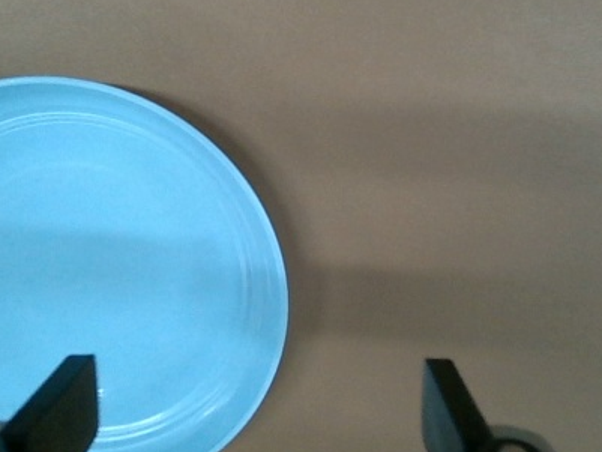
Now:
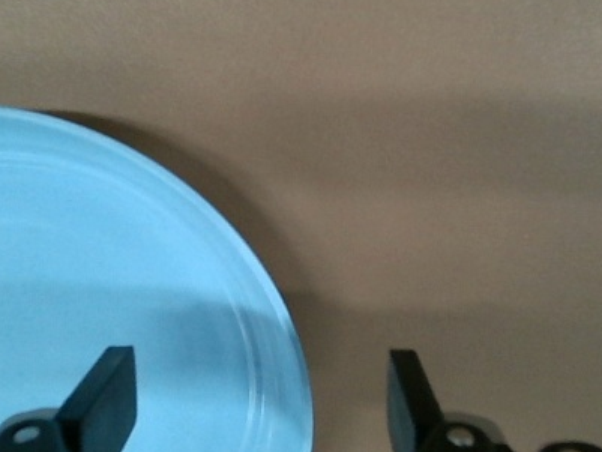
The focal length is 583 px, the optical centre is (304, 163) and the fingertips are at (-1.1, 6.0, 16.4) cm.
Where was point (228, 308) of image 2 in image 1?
[234, 256]
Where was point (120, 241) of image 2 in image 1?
[161, 191]
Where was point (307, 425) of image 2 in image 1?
[276, 351]
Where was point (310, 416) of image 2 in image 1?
[281, 345]
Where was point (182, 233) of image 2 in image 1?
[206, 194]
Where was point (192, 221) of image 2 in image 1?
[221, 183]
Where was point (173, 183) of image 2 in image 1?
[212, 150]
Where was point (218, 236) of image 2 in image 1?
[239, 197]
